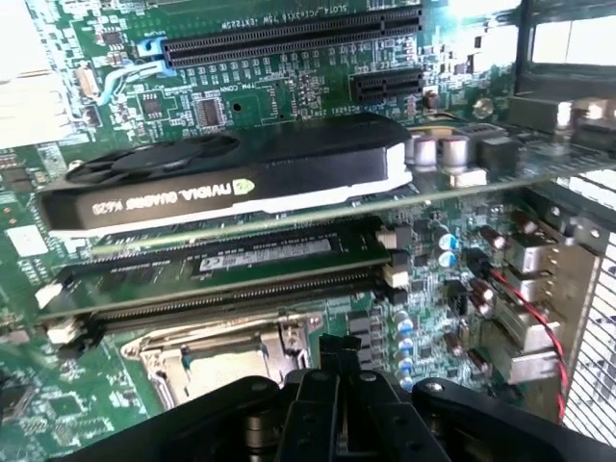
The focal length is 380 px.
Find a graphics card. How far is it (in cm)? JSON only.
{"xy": [232, 173], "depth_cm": 8.6}
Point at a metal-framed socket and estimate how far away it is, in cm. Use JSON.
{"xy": [165, 361], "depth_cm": 19.0}
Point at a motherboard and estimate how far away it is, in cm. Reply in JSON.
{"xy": [290, 78], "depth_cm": 14.4}
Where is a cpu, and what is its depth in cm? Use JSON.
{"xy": [226, 370], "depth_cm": 19.4}
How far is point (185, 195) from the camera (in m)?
0.087
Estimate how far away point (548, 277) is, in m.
0.180
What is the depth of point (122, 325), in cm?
17.8
